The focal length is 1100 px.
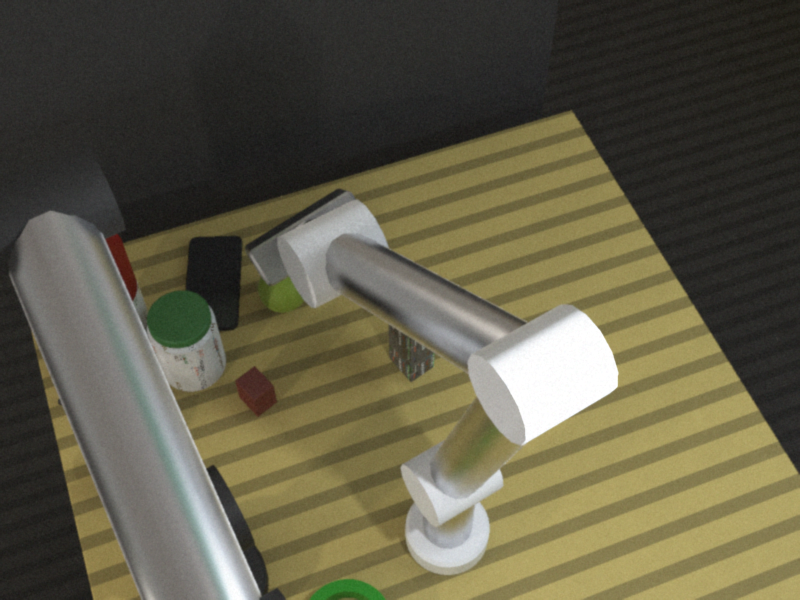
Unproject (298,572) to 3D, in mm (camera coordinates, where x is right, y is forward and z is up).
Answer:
(-122, 1322, -328)

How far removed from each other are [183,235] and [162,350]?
276 millimetres

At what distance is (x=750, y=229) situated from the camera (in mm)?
2389

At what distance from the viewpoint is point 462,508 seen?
117.4cm

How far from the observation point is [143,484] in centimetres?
73.2

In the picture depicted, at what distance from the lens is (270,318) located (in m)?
1.518

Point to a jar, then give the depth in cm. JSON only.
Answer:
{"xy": [186, 340], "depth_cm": 135.4}

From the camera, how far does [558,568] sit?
4.342ft

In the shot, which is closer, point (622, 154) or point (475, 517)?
point (475, 517)

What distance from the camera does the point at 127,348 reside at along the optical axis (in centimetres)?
77.0

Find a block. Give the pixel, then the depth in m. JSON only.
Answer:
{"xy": [256, 391], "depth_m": 1.401}

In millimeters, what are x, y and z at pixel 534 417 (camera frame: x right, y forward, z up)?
(97, 790, -84)

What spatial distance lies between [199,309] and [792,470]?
77.5 centimetres

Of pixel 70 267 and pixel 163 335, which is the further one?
pixel 163 335

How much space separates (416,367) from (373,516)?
0.666 feet

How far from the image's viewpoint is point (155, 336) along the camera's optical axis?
1358 millimetres

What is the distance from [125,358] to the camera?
30.12 inches

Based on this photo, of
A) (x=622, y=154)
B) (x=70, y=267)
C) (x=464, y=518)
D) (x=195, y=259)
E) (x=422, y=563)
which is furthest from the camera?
(x=622, y=154)

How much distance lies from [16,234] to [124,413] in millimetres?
157
